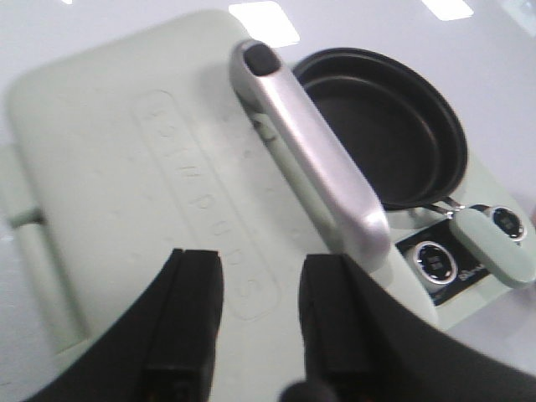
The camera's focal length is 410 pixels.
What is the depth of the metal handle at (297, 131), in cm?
22.8
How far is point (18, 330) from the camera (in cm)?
28.3
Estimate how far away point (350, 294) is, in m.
0.097
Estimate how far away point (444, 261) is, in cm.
29.3
